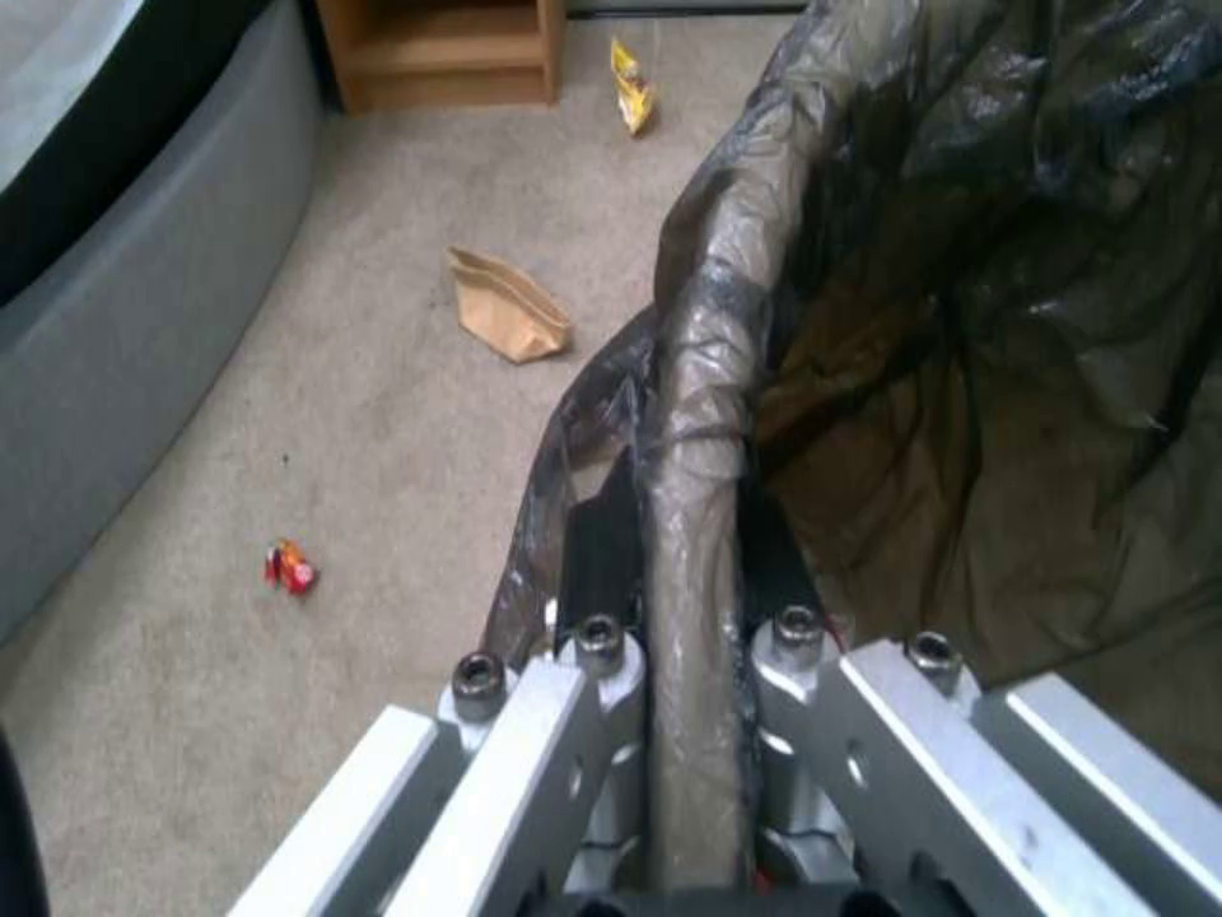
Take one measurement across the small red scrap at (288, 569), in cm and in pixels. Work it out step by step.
Actual size ≈ 5.6 cm
Opposite edges: (269, 550), (308, 589)
Size in the image = √((308 − 269)² + (589 − 550)²) = 55 px
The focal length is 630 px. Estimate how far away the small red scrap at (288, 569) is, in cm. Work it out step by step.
Distance = focal length × actual size / size in the image = 630 × 5.6 / 55 = 64.1 cm
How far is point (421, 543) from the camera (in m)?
0.673
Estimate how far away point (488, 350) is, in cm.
81.4
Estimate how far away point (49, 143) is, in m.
0.596
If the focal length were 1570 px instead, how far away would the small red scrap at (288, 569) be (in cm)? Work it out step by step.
Distance = focal length × actual size / size in the image = 1570 × 5.6 / 55 = 159.9 cm
